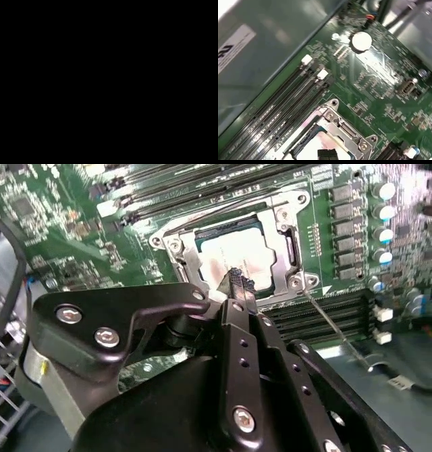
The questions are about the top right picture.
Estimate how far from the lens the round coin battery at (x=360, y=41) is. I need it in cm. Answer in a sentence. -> The round coin battery at (x=360, y=41) appears at a camera distance of 19.2cm.
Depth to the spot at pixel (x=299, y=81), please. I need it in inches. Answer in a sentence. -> The camera sees the spot at pixel (x=299, y=81) at a depth of 7.4in.
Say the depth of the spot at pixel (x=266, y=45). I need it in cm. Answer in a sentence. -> From the viewpoint of this photo, the spot at pixel (x=266, y=45) is 11.2cm away.
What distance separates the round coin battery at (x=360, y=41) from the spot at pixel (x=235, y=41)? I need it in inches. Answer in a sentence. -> The round coin battery at (x=360, y=41) and the spot at pixel (x=235, y=41) sit about 5.4in from each other.
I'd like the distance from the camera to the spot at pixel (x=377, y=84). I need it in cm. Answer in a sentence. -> The spot at pixel (x=377, y=84) appears at a camera distance of 19.7cm.
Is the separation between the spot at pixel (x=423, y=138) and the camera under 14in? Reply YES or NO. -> YES
